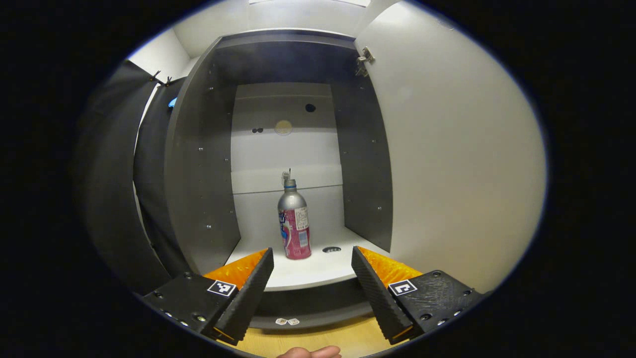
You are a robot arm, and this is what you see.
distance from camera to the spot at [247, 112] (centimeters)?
I'd say 43.4 cm.
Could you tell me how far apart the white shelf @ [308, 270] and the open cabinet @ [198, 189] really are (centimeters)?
~26.0 cm
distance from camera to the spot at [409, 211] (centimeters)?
I'd say 21.5 cm.
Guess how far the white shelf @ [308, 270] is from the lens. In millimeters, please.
Roughly 250 mm.
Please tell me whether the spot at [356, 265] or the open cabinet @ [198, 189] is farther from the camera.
The open cabinet @ [198, 189] lies farther out.
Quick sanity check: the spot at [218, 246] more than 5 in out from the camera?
yes
